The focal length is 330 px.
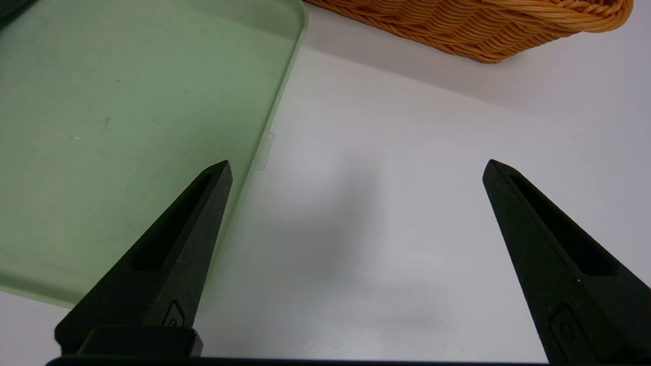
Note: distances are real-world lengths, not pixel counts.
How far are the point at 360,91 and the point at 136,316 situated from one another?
0.237 m

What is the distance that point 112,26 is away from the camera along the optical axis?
249 mm

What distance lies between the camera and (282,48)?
0.874 feet

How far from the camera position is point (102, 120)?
8.83 inches

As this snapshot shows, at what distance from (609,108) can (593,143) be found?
0.156 ft

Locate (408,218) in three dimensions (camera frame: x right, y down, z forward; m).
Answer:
(0.058, 0.024, 0.237)

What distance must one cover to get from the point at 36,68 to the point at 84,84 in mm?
34

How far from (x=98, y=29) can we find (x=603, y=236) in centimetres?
42.1

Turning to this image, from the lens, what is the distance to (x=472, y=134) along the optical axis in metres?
0.270

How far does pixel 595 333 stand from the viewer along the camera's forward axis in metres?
0.062

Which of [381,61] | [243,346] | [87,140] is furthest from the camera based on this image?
[381,61]

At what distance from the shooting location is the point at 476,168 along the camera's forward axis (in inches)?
10.21

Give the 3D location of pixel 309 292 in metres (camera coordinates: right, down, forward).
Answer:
(-0.011, 0.068, 0.210)

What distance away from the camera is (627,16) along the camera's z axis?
0.699ft

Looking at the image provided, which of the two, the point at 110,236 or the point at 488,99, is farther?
the point at 488,99

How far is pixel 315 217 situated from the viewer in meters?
0.227

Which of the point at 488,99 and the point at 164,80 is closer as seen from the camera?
the point at 164,80

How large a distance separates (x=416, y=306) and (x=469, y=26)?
0.694 feet

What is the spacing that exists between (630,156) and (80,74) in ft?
1.476

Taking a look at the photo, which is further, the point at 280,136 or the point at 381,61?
the point at 381,61

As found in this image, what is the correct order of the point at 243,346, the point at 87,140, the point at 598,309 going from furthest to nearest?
the point at 87,140 > the point at 243,346 > the point at 598,309

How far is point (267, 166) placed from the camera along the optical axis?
234mm

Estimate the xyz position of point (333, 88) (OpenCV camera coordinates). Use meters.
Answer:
(0.005, -0.077, 0.264)
